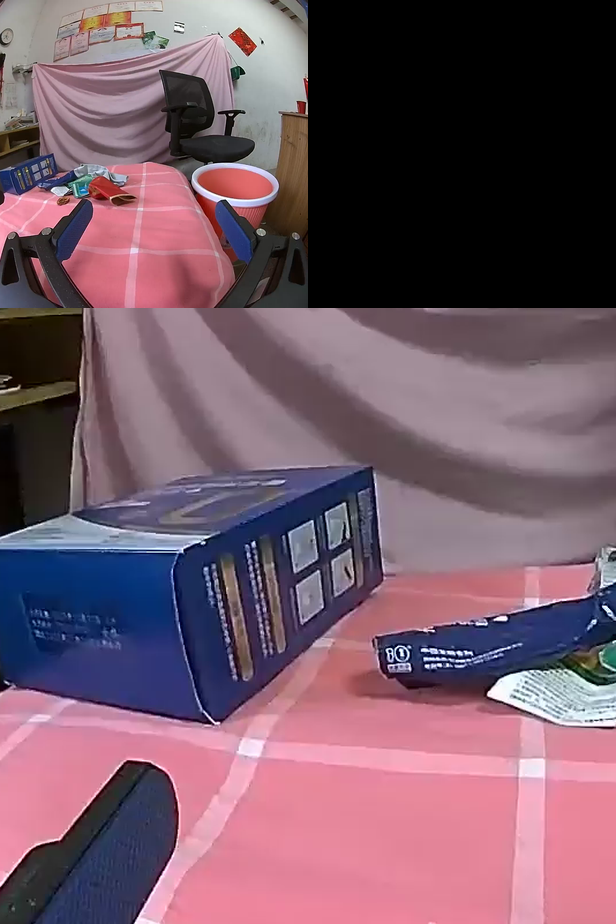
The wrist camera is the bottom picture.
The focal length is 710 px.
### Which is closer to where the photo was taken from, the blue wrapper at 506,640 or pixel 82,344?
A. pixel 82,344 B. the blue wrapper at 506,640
B.

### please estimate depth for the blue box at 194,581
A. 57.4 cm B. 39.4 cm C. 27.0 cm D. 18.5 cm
C.

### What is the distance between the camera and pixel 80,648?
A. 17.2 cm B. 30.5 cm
B.

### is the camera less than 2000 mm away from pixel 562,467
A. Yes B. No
A.

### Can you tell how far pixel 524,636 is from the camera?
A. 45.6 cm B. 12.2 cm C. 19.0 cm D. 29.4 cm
D.

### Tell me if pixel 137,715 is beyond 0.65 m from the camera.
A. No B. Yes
A.

